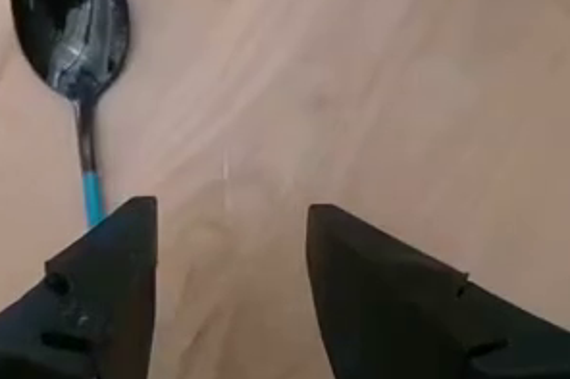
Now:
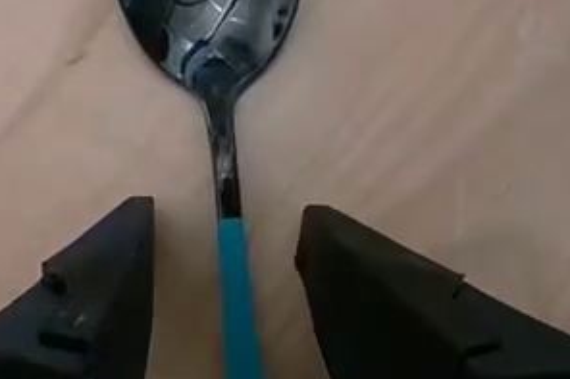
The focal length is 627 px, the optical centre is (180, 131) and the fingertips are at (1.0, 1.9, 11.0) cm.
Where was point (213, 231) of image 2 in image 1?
[81, 189]
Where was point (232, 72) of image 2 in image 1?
[90, 86]
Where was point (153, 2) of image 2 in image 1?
[37, 50]
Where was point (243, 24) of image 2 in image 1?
[89, 61]
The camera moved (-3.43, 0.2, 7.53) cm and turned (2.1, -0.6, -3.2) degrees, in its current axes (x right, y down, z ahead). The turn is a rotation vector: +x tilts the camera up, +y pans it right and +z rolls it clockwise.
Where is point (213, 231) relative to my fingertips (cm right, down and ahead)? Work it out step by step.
In image 1: (81, 189)
Lens distortion: small
Corrected for the turn = (81, 189) rotated by (-2.1, 0.6, 3.2) degrees = (84, 207)
Shift in x = 84 - 213 = -129 px
Pixels from centre = 84 - 180 = -96 px
Depth = (focal length * move right - pixels from centre * move ahead) / shift = (627 * (-3.43) - (-96) * 7.53) / (-129) = (-2150.61 - (-722.88)) / (-129) = -1427.73 / (-129) = 11.1 cm
Right of the camera = (x - centre x) * depth / focal length = (213 - 180) * 11.1 / 627 = 0.6 cm
Down from the camera = (y - centre y) * depth / focal length = (231 - 131) * 11.1 / 627 = 1.8 cm
From the fingertips = (right, down, depth) - fingertips = (0.6, 1.8, 11.1) - (1.0, 1.9, 11.0) = (-0.4, -0.1, 0.1) cm
Between the fingers? yes
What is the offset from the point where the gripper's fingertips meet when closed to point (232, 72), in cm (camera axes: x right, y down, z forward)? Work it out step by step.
In image 1: (90, 86)
Lens distortion: small
Corrected for the turn = (90, 86) rotated by (-2.1, 0.6, 3.2) degrees = (99, 104)
Shift in x = 99 - 232 = -133 px
Pixels from centre = 99 - 180 = -81 px
Depth = (focal length * move right - pixels from centre * move ahead) / shift = (627 * (-3.43) - (-81) * 7.53) / (-133) = (-2150.61 - (-609.93)) / (-133) = -1540.68 / (-133) = 11.6 cm
Right of the camera = (x - centre x) * depth / focal length = (232 - 180) * 11.6 / 627 = 1.0 cm
Down from the camera = (y - centre y) * depth / focal length = (72 - 131) * 11.6 / 627 = -1.1 cm
From the fingertips = (right, down, depth) - fingertips = (1.0, -1.1, 11.6) - (1.0, 1.9, 11.0) = (0.0, -3.0, 0.6) cm
Between the fingers? no
